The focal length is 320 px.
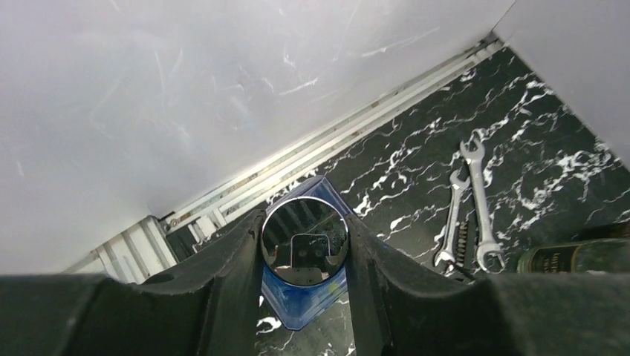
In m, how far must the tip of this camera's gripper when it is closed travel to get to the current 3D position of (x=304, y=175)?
0.379

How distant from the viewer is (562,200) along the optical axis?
0.546 meters

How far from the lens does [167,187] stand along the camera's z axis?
441mm

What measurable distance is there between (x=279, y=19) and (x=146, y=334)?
0.952 feet

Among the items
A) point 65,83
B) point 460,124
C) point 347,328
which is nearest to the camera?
point 65,83

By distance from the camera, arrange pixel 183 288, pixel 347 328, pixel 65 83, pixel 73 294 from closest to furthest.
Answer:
pixel 73 294, pixel 183 288, pixel 65 83, pixel 347 328

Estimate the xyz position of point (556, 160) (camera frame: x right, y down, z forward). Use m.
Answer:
(0.443, -0.037, 0.568)

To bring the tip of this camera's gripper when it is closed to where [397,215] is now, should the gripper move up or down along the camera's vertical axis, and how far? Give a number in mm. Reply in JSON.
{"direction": "down", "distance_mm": 38}

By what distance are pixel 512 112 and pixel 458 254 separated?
0.295m

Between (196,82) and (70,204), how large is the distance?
19.7 cm

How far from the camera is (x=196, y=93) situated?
306mm

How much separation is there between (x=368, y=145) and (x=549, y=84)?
0.391 metres

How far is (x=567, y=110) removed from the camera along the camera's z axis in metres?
0.601

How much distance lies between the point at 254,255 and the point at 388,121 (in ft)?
1.640

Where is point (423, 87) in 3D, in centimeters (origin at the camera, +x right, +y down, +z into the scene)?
(21.2, -17.4, 59.5)

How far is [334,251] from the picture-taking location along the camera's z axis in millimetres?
122

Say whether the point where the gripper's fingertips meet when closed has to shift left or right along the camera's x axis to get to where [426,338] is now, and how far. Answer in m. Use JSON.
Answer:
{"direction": "right", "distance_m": 0.022}

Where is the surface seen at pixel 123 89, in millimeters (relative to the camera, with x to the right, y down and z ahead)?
(-147, -73, 252)

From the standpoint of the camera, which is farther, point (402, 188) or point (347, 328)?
point (402, 188)

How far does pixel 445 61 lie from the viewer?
2.070 ft

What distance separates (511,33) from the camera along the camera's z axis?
0.626m

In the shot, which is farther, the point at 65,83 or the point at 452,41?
the point at 452,41

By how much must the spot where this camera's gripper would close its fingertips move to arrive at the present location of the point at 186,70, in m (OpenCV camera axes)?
(-0.103, -0.113, 0.124)

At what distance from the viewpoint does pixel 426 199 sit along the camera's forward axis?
0.530m

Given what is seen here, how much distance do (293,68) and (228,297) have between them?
1.073 feet

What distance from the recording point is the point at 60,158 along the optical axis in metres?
0.275

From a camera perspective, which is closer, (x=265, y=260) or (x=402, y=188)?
(x=265, y=260)
